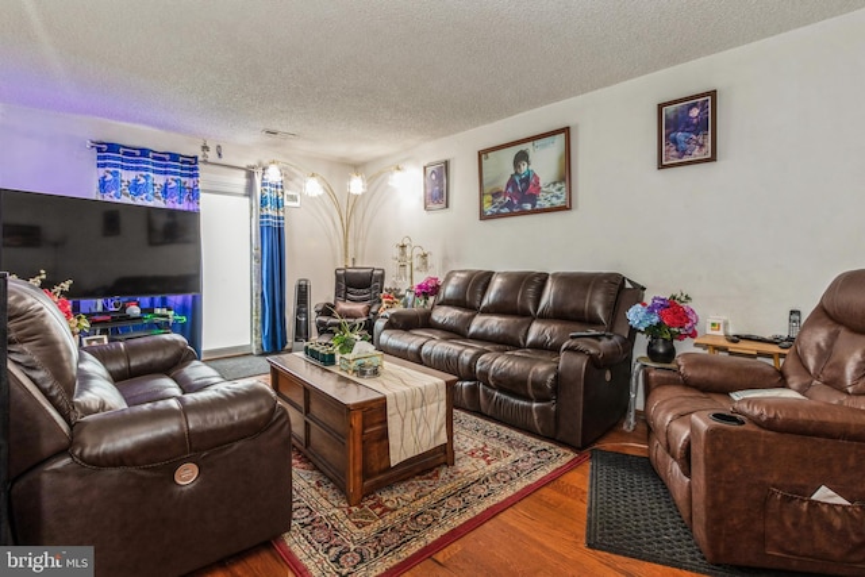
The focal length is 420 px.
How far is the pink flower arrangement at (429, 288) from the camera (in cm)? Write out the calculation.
Endpoints: (413, 287), (440, 287)
Actual size ≈ 27.8 cm
Size in pixels = 440 − 413 = 27 px
Depth = focal length × actual size / size in pixels = 420 × 27.8 / 27 = 432.4 cm
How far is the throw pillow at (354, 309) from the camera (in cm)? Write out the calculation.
Endpoints: (335, 309), (369, 311)
Actual size ≈ 38.3 cm
Size in pixels = √((369 − 335)² + (311 − 309)²) = 34 px
Depth = focal length × actual size / size in pixels = 420 × 38.3 / 34 = 473.1 cm
